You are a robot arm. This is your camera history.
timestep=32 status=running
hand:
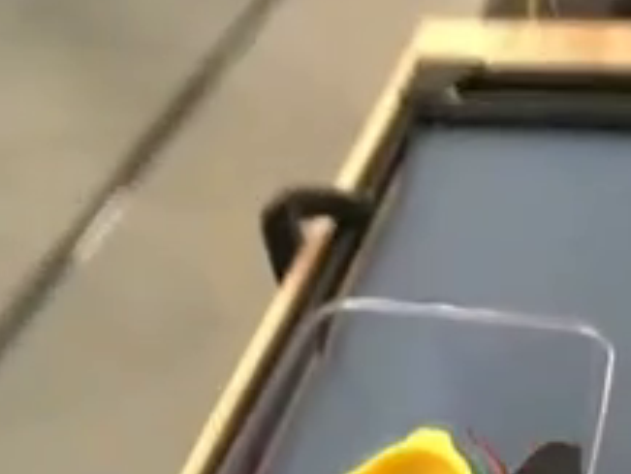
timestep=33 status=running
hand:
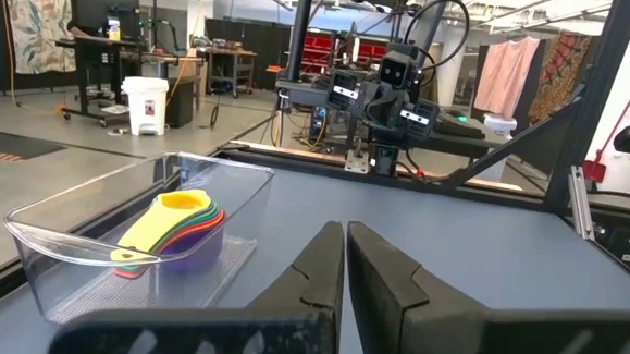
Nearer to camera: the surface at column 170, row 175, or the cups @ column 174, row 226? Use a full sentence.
Checking the surface at column 170, row 175 against the cups @ column 174, row 226, the one with less depth is the cups @ column 174, row 226.

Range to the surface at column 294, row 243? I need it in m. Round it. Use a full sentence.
The image puts the surface at column 294, row 243 at a depth of 0.48 m.

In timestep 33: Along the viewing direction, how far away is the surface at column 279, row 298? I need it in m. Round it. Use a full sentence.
The camera depth at the surface at column 279, row 298 is 0.06 m.

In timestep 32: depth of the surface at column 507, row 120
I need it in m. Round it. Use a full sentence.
From where the picture was taken, the surface at column 507, row 120 is about 0.76 m away.

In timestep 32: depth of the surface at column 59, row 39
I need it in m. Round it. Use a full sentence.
Along the camera's viewing axis, the surface at column 59, row 39 is 3.23 m out.

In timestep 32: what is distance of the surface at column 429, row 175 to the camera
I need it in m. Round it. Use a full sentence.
The estimated depth of the surface at column 429, row 175 from the camera is 0.73 m.

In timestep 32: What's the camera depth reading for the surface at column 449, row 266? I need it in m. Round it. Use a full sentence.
The camera sees the surface at column 449, row 266 at a depth of 0.65 m.

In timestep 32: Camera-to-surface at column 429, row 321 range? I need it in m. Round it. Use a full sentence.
By my estimate, the surface at column 429, row 321 is 0.61 m from the camera.

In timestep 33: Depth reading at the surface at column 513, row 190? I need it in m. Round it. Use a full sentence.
Seen from the camera, the surface at column 513, row 190 lies at a depth of 0.80 m.

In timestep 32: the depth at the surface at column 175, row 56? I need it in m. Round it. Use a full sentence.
The surface at column 175, row 56 has a depth from the camera of 2.99 m.

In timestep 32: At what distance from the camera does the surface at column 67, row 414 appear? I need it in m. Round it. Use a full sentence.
The camera depth at the surface at column 67, row 414 is 1.91 m.

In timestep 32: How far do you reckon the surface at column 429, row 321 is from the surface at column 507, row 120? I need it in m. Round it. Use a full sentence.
The distance separating the surface at column 429, row 321 and the surface at column 507, row 120 is roughly 0.23 m.

